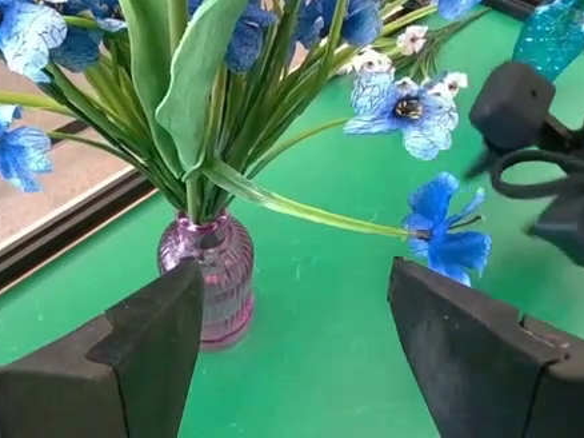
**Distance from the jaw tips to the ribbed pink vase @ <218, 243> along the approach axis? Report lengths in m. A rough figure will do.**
0.12 metres

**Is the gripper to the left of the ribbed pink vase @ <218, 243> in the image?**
no

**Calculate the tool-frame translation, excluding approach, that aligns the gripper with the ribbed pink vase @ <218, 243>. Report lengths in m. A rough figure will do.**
0.03 metres to the left and 0.05 metres down

